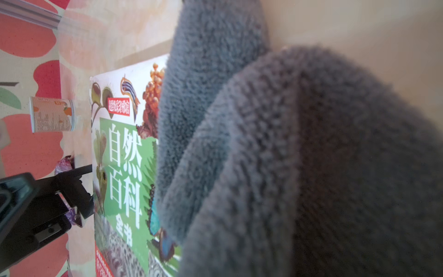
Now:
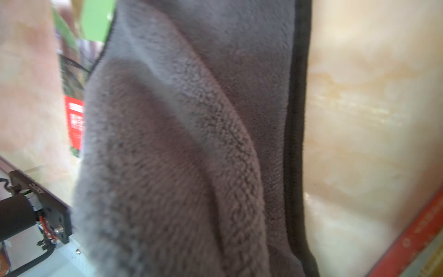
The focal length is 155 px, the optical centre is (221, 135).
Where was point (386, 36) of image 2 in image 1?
out of view
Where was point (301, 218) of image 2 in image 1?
out of view
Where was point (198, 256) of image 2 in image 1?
moved
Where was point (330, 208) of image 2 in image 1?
out of view
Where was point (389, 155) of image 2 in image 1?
out of view
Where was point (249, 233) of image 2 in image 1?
moved
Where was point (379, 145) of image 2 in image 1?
out of view
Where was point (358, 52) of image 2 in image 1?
out of view
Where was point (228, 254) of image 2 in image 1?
moved
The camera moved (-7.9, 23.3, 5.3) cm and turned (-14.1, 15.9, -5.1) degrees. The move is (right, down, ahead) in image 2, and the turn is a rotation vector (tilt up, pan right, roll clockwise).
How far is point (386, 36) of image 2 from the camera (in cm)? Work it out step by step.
In image 1: out of view, so can't triangulate
Estimated depth ~ 7.7 cm
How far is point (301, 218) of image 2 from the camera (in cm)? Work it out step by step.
In image 1: out of view, so can't triangulate
Estimated depth ~ 10.7 cm
